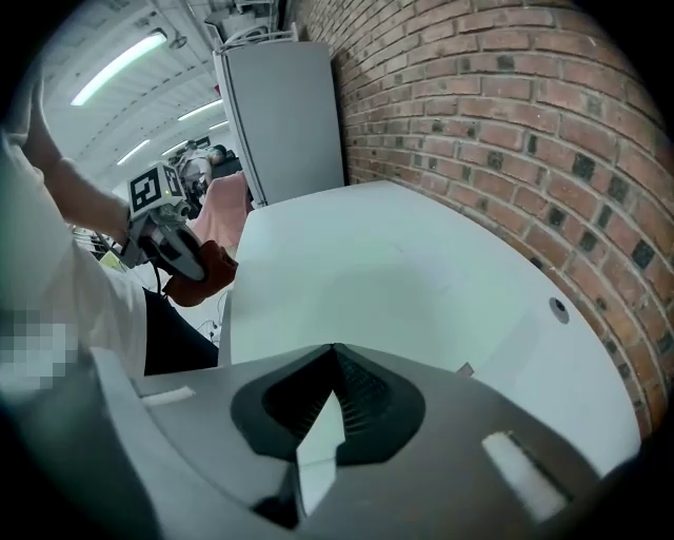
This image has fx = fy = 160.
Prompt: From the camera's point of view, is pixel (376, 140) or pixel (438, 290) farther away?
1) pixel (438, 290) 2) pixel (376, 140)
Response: 2

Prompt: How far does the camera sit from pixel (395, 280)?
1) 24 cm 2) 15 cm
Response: 1

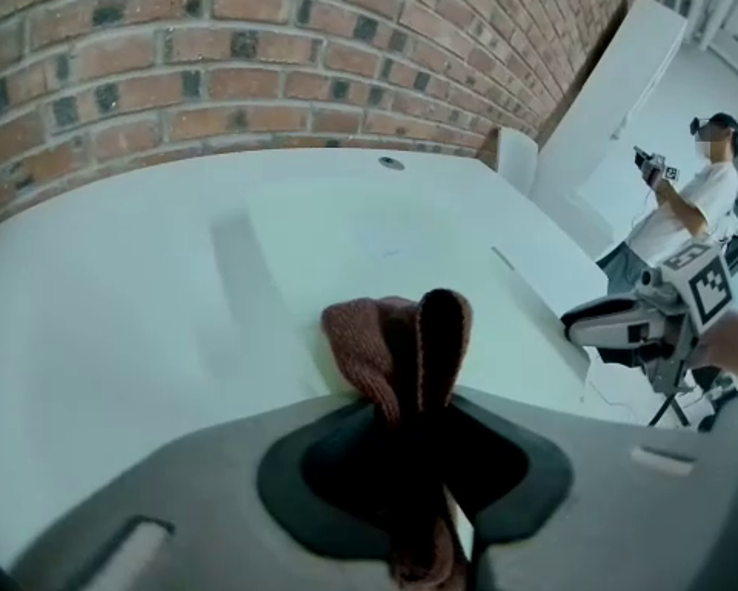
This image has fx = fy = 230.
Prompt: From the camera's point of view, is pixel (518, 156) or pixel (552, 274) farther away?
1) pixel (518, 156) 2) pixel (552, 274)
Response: 1

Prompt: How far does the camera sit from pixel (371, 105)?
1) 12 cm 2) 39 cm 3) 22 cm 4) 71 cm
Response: 2

